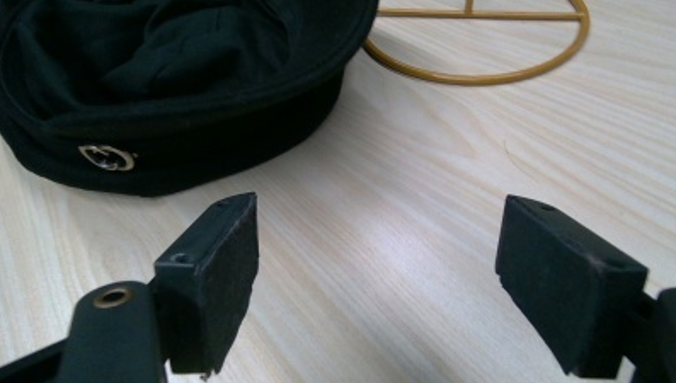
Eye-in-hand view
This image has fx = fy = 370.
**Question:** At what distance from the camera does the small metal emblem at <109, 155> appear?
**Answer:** The small metal emblem at <109, 155> lies at roughly 18.3 cm from the camera.

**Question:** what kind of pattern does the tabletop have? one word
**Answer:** woodgrain

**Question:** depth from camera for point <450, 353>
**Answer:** Seen from the camera, point <450, 353> lies at a depth of 13.6 cm.

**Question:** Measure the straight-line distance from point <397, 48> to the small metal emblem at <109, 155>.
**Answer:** The Euclidean distance from point <397, 48> to the small metal emblem at <109, 155> measures 18.9 cm.

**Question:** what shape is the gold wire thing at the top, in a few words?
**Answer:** round ring with crossbars

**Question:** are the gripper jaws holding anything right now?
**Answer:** no, nothing between them

